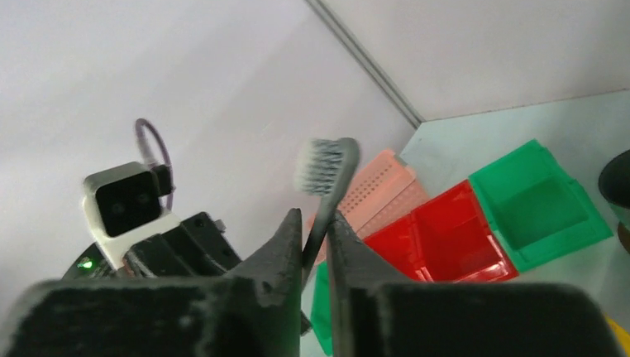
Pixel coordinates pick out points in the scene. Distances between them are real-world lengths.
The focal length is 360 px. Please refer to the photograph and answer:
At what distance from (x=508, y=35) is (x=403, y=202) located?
379 mm

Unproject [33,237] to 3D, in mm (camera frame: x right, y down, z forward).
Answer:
(-565, 117, 710)

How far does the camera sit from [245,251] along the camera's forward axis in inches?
35.10

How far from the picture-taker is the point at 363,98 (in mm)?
1008

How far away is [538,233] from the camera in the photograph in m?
0.529

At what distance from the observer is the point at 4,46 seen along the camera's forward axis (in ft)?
2.207

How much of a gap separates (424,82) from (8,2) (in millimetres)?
908

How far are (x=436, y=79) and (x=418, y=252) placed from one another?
1.627ft

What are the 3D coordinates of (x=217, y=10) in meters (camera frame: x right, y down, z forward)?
(-0.231, -0.396, 0.831)

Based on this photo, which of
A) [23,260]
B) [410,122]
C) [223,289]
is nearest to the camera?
[223,289]

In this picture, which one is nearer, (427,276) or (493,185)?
(427,276)

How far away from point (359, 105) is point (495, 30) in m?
0.405

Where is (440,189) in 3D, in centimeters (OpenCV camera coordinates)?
(27.3, 2.3, 77.3)

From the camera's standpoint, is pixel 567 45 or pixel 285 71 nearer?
pixel 567 45

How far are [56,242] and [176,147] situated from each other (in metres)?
0.306

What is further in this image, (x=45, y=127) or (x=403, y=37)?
(x=403, y=37)

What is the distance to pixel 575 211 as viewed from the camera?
506mm

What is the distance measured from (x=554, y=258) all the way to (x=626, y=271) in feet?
0.240

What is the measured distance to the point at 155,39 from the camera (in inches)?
30.71

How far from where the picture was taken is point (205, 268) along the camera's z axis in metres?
0.230

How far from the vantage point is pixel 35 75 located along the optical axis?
69.6 cm

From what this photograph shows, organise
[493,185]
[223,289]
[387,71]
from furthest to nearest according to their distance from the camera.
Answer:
[387,71], [493,185], [223,289]

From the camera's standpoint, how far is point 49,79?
0.705 meters
